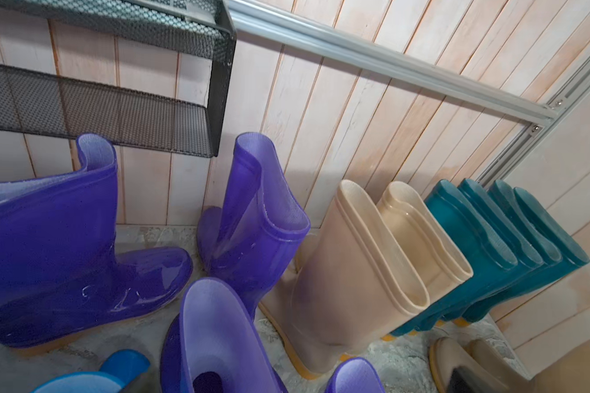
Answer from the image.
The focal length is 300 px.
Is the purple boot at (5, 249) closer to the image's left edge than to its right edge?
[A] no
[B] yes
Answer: B
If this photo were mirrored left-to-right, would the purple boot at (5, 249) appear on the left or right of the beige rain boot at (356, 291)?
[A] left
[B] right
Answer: B
